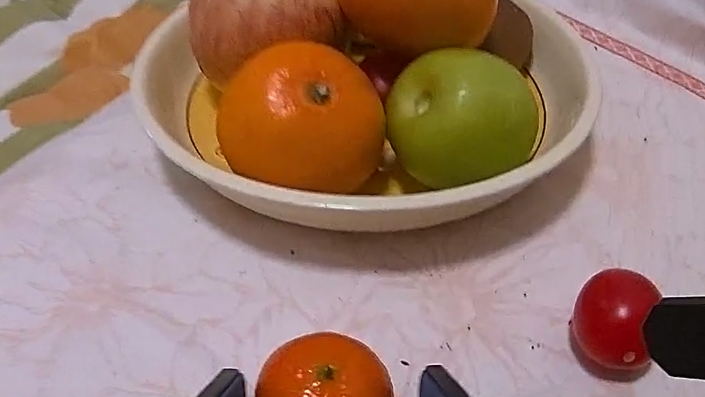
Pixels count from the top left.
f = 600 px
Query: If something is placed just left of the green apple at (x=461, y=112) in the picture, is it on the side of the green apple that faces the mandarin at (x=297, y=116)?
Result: Yes
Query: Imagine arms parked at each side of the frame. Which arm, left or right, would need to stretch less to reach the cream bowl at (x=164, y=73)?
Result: Left
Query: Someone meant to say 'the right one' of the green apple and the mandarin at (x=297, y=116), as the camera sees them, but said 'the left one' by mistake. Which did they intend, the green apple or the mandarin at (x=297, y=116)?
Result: The green apple
